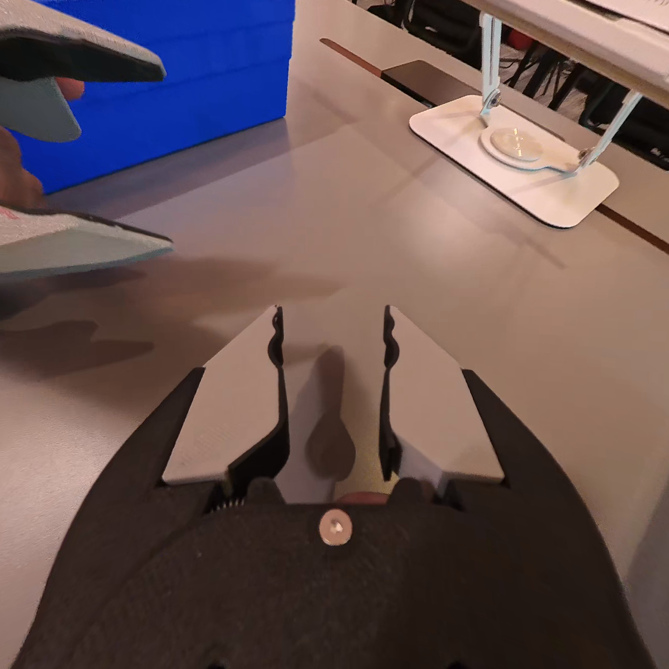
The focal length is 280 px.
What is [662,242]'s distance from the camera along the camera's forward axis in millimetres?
295

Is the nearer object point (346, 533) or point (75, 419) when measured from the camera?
point (346, 533)

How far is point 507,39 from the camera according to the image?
218.1 cm

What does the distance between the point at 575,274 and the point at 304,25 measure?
548 mm

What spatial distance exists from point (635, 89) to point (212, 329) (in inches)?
13.00

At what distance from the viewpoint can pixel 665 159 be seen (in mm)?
1271

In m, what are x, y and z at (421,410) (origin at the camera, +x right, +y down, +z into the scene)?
(0.024, 0.021, 0.078)

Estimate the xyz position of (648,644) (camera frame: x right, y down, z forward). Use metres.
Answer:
(0.154, 0.152, 0.137)

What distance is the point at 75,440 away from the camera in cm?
14.8

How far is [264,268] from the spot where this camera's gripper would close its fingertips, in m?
0.090

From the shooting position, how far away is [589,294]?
0.246 m

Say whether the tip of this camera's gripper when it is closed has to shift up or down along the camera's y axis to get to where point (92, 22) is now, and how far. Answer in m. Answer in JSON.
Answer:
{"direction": "up", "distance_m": 0.172}

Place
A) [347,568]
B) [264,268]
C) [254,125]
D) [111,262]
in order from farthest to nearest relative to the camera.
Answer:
[254,125] > [264,268] > [111,262] > [347,568]

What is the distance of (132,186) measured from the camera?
0.238 m

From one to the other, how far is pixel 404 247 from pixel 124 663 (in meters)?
0.256

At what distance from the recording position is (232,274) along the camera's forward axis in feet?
0.688

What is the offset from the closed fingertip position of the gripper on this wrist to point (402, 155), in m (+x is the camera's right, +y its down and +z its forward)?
(0.075, -0.184, 0.158)

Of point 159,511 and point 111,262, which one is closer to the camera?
point 159,511

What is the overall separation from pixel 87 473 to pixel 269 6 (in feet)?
1.160

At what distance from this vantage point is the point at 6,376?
6.21 inches

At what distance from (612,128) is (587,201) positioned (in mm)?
72

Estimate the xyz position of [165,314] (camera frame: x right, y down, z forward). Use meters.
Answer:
(-0.113, -0.014, 0.188)

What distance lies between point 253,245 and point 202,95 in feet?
0.468

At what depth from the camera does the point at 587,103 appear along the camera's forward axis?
1314 mm

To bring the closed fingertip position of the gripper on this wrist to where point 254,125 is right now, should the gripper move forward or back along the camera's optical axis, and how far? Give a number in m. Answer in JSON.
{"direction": "forward", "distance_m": 0.146}

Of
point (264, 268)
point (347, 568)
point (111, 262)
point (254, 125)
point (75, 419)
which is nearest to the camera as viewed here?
point (347, 568)

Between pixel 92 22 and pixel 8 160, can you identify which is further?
pixel 92 22
